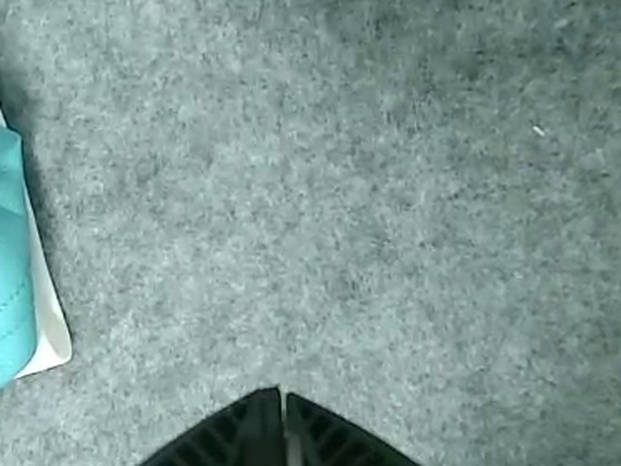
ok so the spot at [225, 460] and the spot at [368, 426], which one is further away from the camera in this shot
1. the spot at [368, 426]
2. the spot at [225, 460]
1.

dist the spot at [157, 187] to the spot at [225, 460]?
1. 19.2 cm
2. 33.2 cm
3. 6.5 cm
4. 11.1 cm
4.

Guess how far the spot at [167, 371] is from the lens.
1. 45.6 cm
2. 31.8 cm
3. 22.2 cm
3.

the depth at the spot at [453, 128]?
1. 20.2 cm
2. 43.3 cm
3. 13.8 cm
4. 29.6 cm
1.

